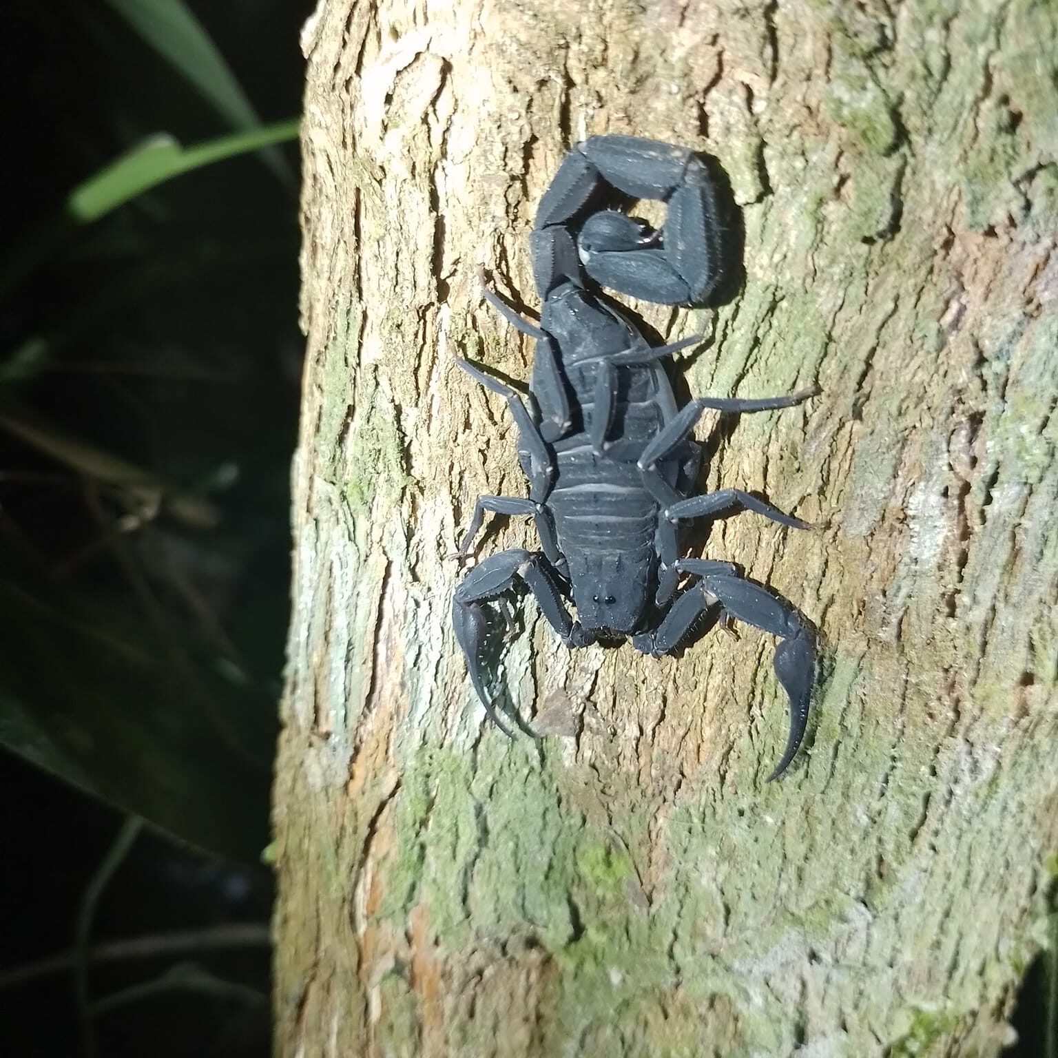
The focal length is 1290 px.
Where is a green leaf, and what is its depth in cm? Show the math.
Pixel: (162, 166)
Endpoints: (67, 202), (295, 120)
Apparent size = √((295 − 67)² + (202 − 120)²) = 242 px
Real size ≈ 3.2 cm
Depth = focal length × real size / apparent size = 1290 × 3.2 / 242 = 17.1 cm
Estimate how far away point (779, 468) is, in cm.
12.6
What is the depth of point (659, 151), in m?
0.115
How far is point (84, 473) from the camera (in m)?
0.205
